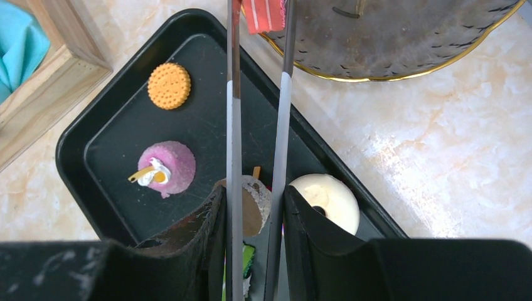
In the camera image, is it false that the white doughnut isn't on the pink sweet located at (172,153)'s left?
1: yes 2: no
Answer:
2
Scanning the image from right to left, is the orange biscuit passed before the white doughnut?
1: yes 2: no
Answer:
2
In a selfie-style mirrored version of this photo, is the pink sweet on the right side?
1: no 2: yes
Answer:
2
